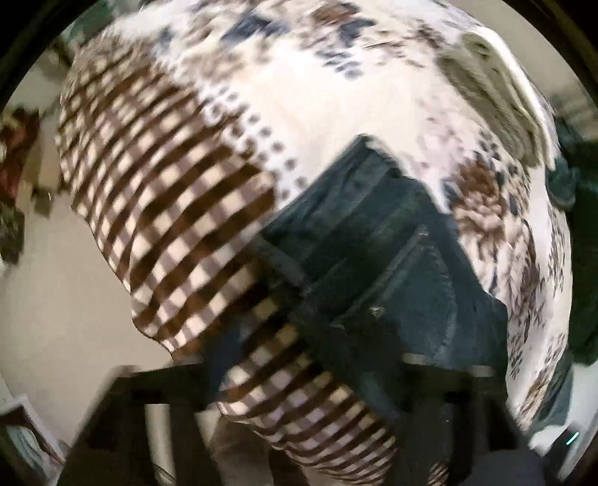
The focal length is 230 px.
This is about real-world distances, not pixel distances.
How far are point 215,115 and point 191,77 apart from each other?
0.084 meters

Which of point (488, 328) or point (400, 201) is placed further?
point (488, 328)

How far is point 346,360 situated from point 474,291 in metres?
0.197

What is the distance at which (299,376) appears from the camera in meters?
0.193

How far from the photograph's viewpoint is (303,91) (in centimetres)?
21.3

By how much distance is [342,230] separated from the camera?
0.598 ft

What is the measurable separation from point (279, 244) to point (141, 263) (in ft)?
0.432

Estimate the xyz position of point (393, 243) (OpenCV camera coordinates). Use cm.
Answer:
(8.0, -0.7, 18.7)

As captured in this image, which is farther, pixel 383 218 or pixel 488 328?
pixel 488 328

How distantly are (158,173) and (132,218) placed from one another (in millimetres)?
50

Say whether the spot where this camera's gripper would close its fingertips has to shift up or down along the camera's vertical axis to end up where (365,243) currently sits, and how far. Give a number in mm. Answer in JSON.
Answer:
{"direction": "up", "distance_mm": 41}

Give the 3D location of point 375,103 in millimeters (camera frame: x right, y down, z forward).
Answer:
(91, -183, 227)

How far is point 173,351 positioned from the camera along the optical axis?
0.628 feet

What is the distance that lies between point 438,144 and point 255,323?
0.306m

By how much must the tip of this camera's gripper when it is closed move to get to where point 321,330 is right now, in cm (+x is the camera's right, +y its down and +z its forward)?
(1.7, 3.2, 5.4)

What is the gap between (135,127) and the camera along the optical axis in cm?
17.2

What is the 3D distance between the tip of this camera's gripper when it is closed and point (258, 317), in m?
0.073

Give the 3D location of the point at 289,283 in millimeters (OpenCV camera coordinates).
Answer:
(-10, 26, 186)

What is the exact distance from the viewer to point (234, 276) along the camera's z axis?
0.189m

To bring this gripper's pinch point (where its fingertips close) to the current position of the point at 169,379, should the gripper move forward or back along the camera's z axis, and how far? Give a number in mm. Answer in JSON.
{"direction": "back", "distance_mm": 67}

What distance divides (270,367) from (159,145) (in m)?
0.241

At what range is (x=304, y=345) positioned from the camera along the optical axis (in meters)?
0.196

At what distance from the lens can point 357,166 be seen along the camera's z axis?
183 mm

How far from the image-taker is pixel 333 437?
194 mm

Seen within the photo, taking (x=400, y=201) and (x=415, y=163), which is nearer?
(x=400, y=201)
